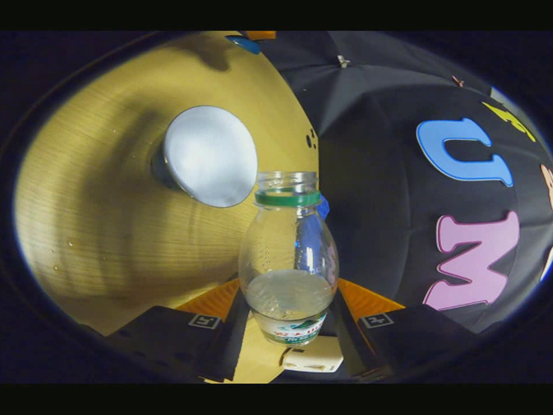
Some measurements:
the spot at pixel 332,299 distance from lens:
0.107 metres
the spot at pixel 385,272 depth value:
0.464 metres
farther of the spot at pixel 431,311 and the spot at pixel 352,154:
The spot at pixel 352,154
the spot at pixel 136,132/the spot at pixel 366,137 closer to camera:
The spot at pixel 136,132
lens-to-spot at pixel 351,90 distance:
0.619 metres
